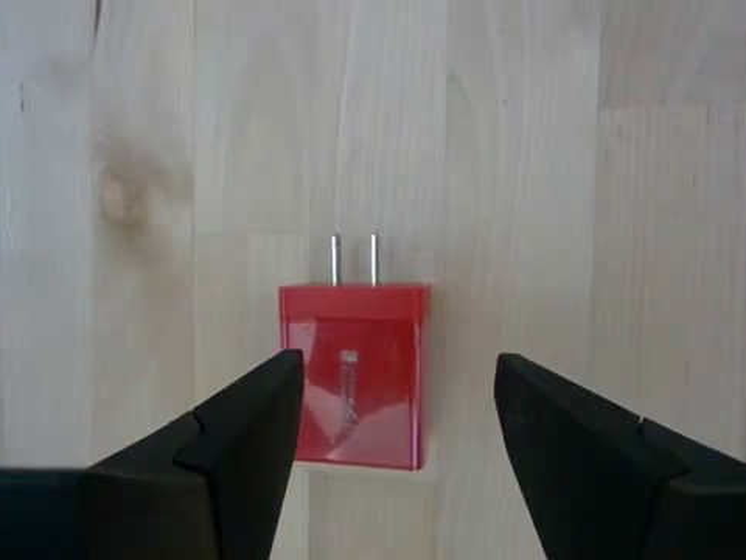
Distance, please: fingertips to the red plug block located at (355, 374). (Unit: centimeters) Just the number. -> 4.4
